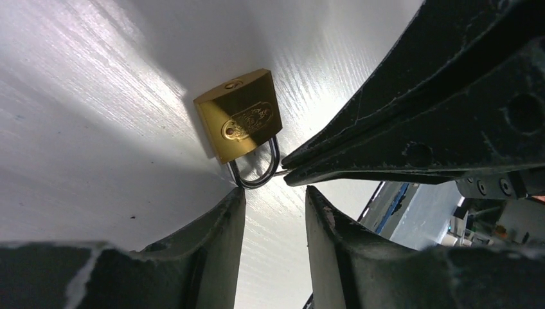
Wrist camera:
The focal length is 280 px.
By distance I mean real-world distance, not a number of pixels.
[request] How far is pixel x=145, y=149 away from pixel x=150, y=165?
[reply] The straight-line distance between pixel x=145, y=149 and pixel x=150, y=165 is 0.7 cm.
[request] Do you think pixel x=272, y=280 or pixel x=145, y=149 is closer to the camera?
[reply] For pixel x=272, y=280 versus pixel x=145, y=149, closer to the camera is pixel x=145, y=149.
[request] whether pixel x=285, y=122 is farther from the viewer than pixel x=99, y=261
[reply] Yes.
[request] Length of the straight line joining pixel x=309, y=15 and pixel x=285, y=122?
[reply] Pixel x=309, y=15 and pixel x=285, y=122 sit about 5.8 cm from each other.
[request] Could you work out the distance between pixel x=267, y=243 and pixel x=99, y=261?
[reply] Pixel x=267, y=243 and pixel x=99, y=261 sit about 16.0 cm from each other.
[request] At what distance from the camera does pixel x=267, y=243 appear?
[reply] The picture puts pixel x=267, y=243 at a depth of 18.5 cm.
